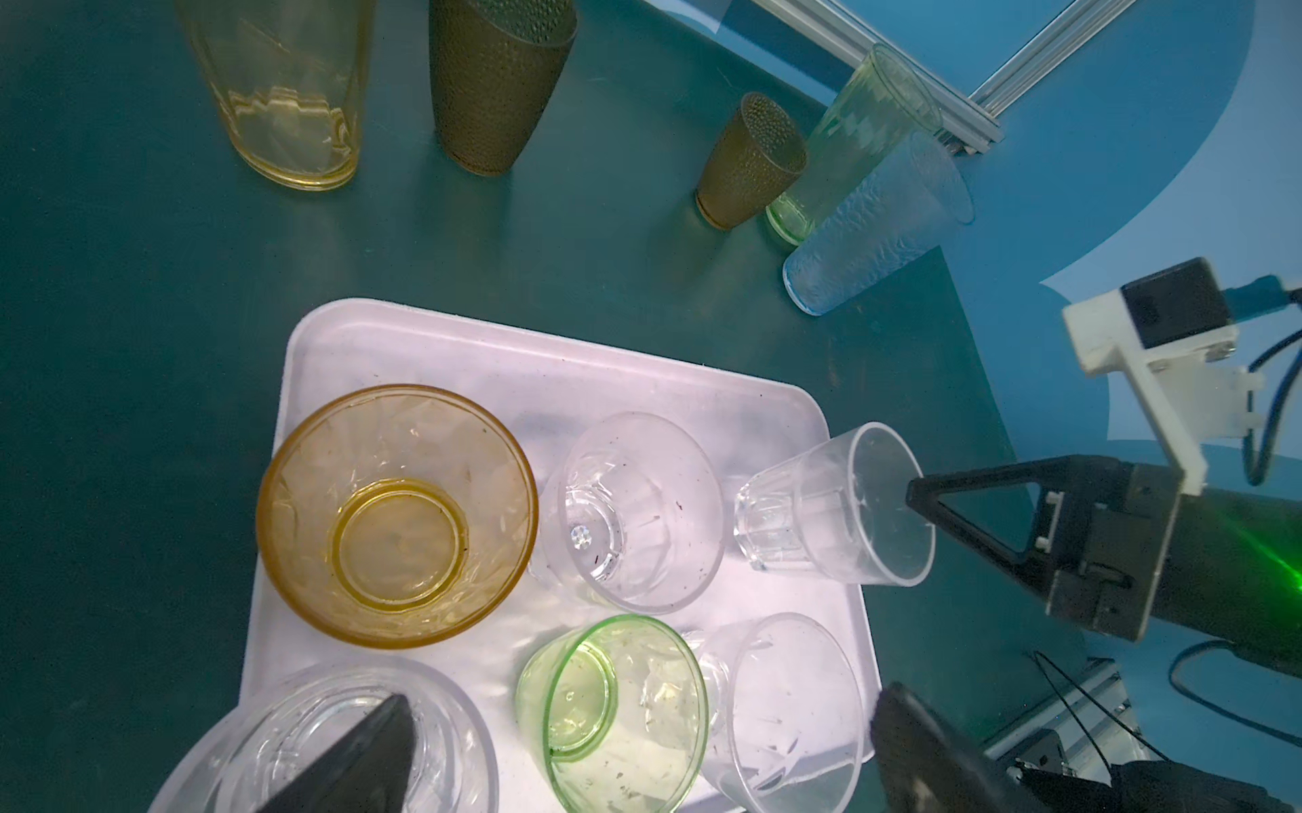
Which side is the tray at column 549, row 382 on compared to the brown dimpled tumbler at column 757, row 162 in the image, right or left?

left

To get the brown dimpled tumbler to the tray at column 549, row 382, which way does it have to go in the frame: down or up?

down

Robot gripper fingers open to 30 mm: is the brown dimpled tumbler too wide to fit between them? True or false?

true

